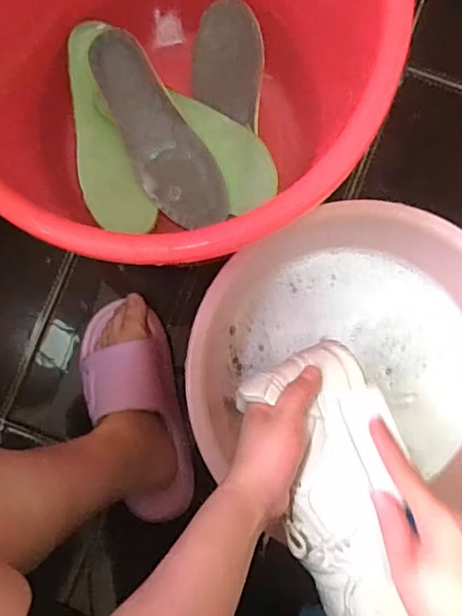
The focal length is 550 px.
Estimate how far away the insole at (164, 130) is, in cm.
56.2
